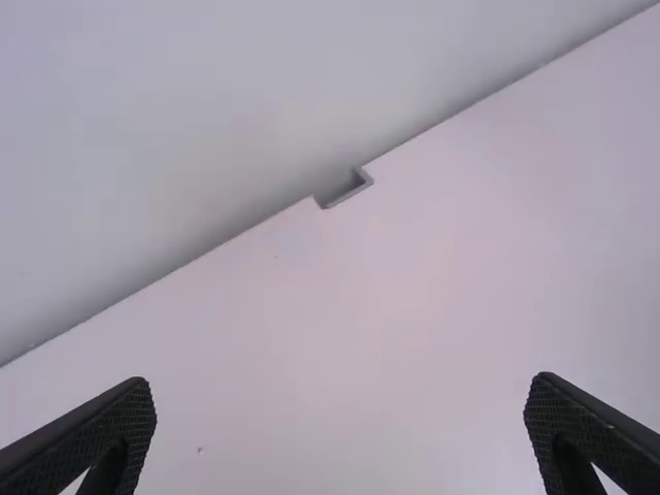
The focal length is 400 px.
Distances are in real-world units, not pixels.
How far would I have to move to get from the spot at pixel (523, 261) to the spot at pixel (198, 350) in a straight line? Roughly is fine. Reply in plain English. Just about 302 millimetres.
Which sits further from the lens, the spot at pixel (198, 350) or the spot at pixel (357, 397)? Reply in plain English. My answer is the spot at pixel (198, 350).
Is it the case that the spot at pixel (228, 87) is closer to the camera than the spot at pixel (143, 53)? no
